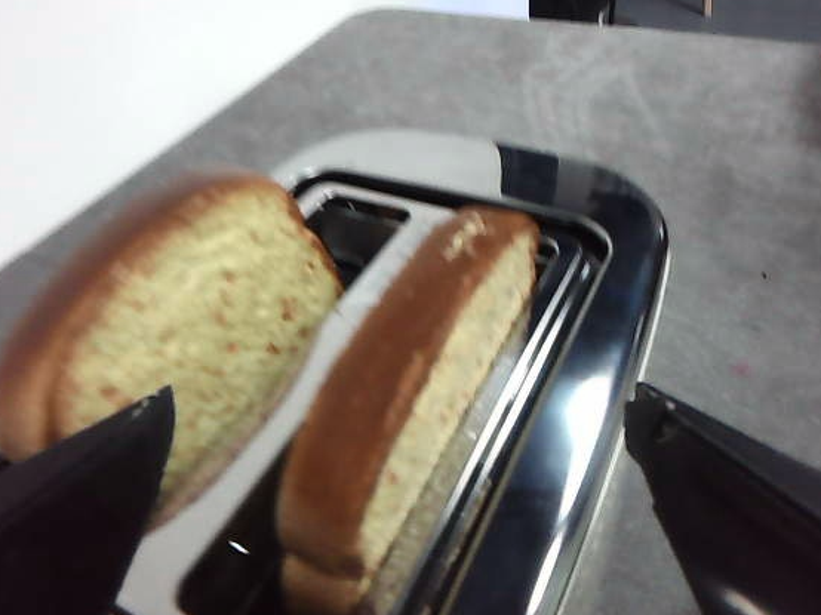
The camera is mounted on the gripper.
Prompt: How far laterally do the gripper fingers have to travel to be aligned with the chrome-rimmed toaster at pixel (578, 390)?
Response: right 5 centimeters

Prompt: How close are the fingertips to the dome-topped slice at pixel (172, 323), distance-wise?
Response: ~8 centimeters

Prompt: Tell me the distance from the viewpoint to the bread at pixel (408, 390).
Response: ~13 centimeters

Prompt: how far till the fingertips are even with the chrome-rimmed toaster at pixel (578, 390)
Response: ~4 centimeters

